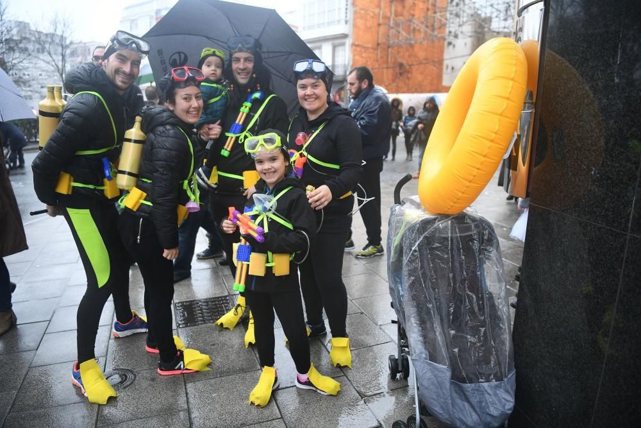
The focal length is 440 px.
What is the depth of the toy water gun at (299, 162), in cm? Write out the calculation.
Edge pixels: (297, 151), (300, 178)
Physical size: about 18.7 cm
Apparent size = sqrt((300 - 297)^2 + (178 - 151)^2) = 27 px
Distance from the camera = focal length * physical size / apparent size = 440 * 18.7 / 27 = 304.7 cm
